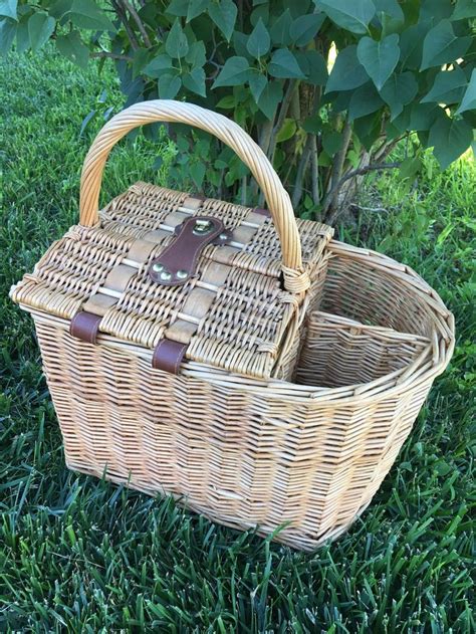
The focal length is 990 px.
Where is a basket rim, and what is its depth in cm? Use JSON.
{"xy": [318, 394], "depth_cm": 91.3}
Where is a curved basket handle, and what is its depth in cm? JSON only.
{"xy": [230, 140], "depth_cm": 92.2}
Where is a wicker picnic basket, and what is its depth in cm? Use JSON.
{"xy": [231, 348], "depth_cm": 93.4}
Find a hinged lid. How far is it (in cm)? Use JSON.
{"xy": [181, 261], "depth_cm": 100.8}
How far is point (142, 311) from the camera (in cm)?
97.1
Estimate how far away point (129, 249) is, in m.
1.03
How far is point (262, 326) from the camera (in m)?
0.96
